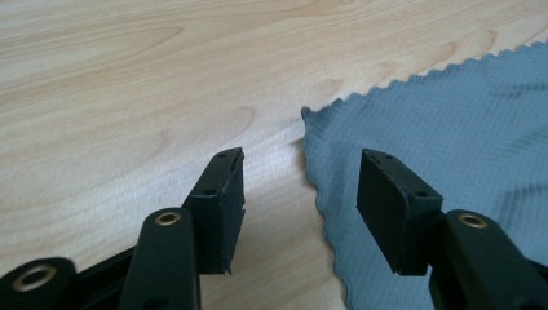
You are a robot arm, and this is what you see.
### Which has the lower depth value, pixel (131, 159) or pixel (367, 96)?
Pixel (131, 159)

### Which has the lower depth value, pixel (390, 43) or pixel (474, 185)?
Pixel (474, 185)

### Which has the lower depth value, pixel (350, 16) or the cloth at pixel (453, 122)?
The cloth at pixel (453, 122)

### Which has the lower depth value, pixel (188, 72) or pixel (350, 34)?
Pixel (188, 72)

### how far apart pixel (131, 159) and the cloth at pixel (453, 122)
Roughly 16.2 centimeters

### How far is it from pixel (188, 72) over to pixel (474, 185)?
Roughly 15.3 centimeters

